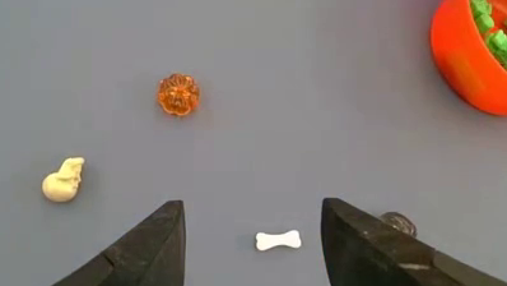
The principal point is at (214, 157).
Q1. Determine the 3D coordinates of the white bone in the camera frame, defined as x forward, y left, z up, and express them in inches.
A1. (8.7, -1.4, -1.8)

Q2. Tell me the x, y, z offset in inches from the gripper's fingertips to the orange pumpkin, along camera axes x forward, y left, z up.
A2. (4.7, 1.2, 2.0)

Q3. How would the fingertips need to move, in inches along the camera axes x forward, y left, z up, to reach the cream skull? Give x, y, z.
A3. (3.5, 3.2, 0.2)

